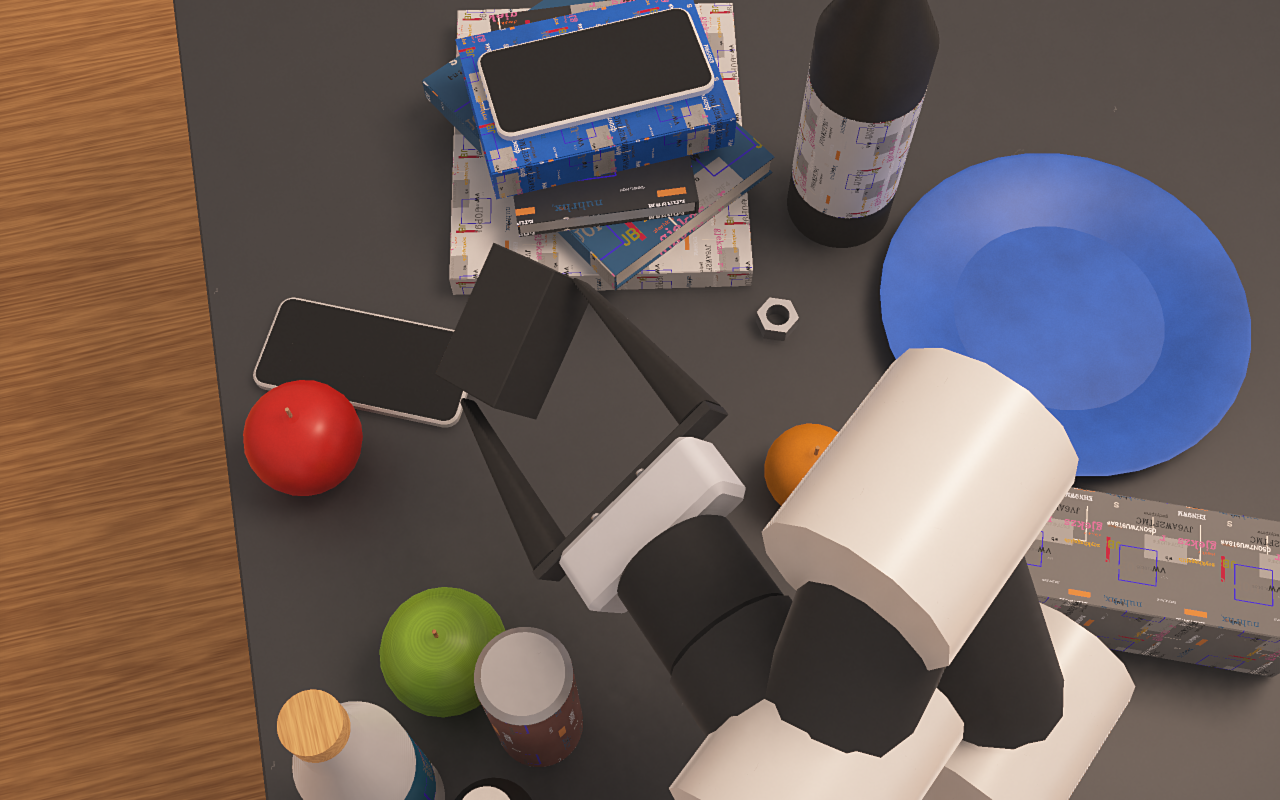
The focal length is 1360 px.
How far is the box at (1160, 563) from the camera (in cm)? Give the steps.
Physical size ≈ 9.8 cm
Edge pixels: (1145, 654), (1170, 504)
Apparent size = √((1170 - 1145)² + (654 - 504)²) = 152 px
Distance from the camera = focal length × physical size / apparent size = 1360 × 9.8 / 152 = 87.7 cm
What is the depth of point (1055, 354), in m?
0.94
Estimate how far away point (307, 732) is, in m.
0.61
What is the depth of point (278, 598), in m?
0.88
